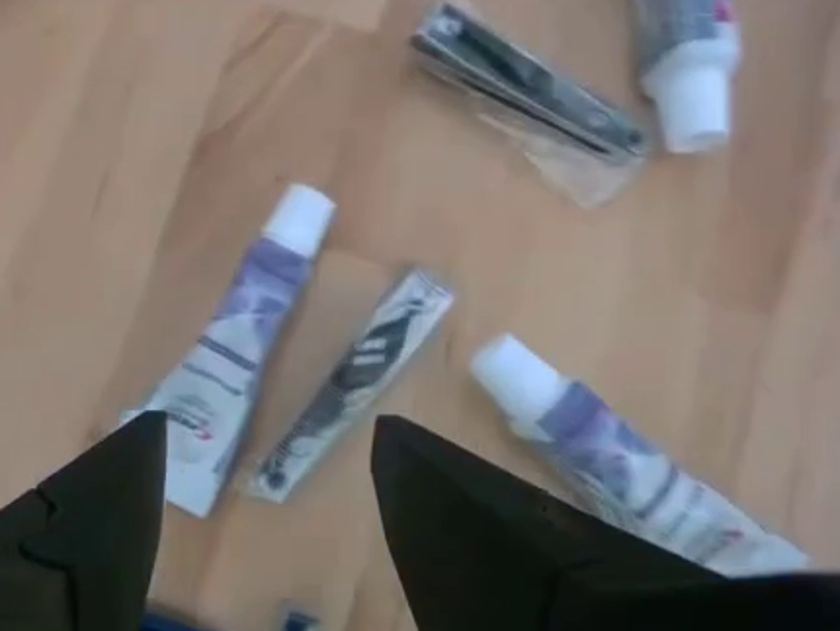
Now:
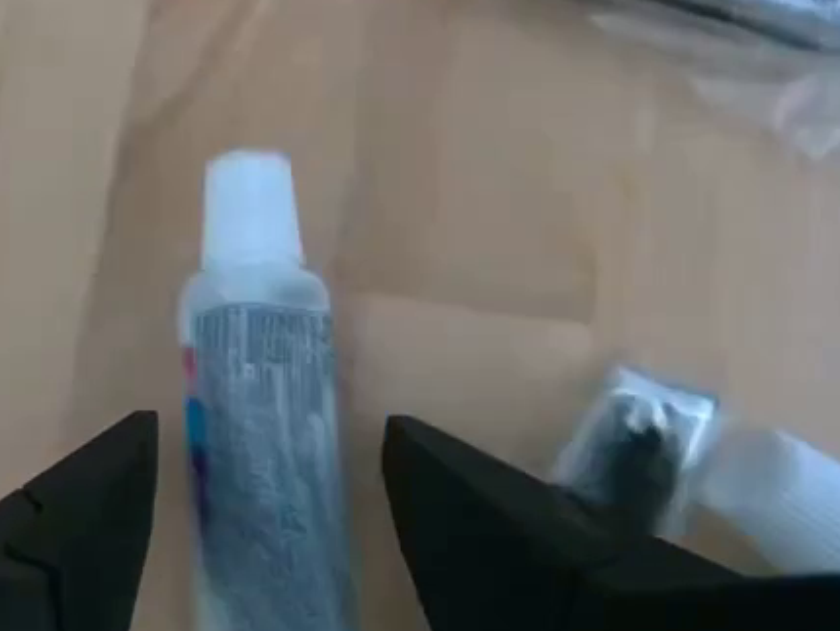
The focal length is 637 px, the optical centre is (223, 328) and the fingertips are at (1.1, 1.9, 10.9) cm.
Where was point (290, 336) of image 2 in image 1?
[293, 269]
